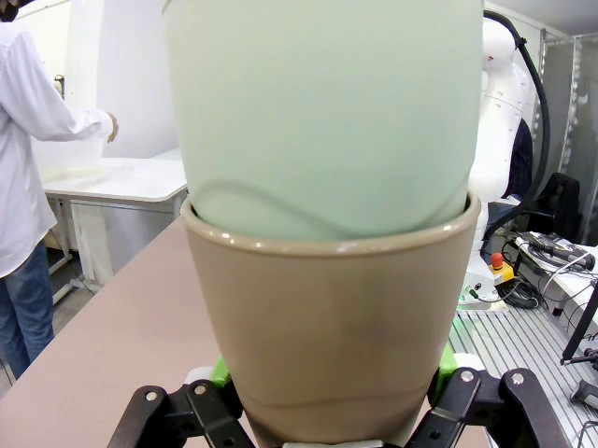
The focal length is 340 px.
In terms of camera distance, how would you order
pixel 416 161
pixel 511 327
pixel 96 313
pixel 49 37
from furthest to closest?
pixel 49 37 → pixel 511 327 → pixel 96 313 → pixel 416 161

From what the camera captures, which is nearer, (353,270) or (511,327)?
(353,270)

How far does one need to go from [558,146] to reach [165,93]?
153.44 inches

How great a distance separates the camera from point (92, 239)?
1919mm

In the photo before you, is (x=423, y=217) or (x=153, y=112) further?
(x=153, y=112)

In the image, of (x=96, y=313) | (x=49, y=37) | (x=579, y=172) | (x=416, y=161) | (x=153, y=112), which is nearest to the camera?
(x=416, y=161)

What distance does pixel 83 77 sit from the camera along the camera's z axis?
1.452 meters

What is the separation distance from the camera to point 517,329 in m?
0.737

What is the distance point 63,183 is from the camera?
1.146 metres

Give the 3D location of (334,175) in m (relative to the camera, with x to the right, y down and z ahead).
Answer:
(0.006, -0.010, 0.063)

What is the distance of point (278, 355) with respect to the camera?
3.01 inches

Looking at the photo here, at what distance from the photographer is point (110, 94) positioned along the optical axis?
64.56 inches

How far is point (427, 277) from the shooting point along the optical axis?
6.9 centimetres

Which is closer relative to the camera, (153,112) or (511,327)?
(511,327)

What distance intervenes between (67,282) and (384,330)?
2.534 metres

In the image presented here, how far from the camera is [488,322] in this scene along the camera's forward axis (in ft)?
2.527

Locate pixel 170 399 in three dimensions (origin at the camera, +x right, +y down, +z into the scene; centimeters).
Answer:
(-4.0, 5.2, 9.1)

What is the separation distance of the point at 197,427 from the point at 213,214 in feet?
0.212

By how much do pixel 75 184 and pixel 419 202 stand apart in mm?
1416

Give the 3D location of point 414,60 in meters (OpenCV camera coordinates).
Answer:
(0.021, -0.031, 0.054)

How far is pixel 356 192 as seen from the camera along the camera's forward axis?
0.209 ft

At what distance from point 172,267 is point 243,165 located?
626mm
